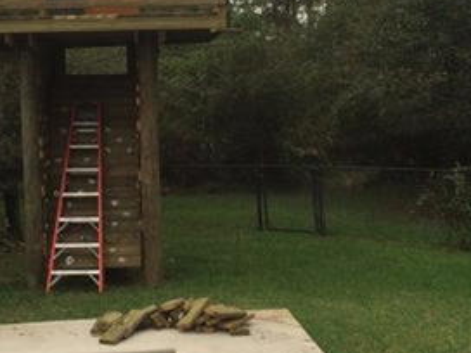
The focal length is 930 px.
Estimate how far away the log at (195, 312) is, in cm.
794.1
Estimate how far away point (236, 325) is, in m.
7.828
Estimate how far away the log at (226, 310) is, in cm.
796.5
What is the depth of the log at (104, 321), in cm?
801.2
